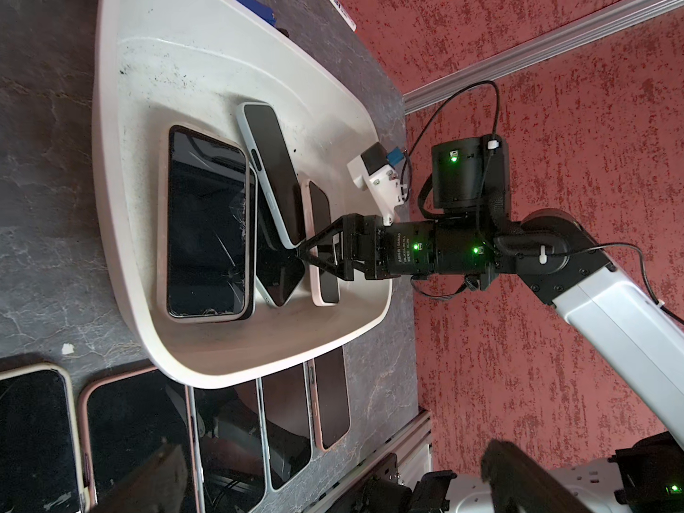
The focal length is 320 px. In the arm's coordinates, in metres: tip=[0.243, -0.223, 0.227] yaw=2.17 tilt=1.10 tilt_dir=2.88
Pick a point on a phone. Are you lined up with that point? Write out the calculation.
Phone: at (259, 126)
Where the gripper would land if lowered straight down: (75, 391)
Error right in the picture ≈ 0.138 m
Error up in the picture ≈ 0.245 m
Picture right, in the arm's axes = (cos(yaw), sin(yaw)) = (cos(2.17), sin(2.17)) = (-0.564, 0.826)
Picture up, in the arm's axes = (-sin(yaw), cos(yaw)) = (-0.826, -0.564)
Move = error right × picture right + error up × picture up = 0.138 × (-0.564, 0.826) + 0.245 × (-0.826, -0.564) = (-0.280, -0.024) m
New position = tip + move = (0.243, -0.223) + (-0.280, -0.024) = (-0.037, -0.247) m
Distance to move = √((-0.280)² + (-0.024)²) = 0.281 m
Lined up (within 0.02 m)? 0.281 ≥ 0.02, so no
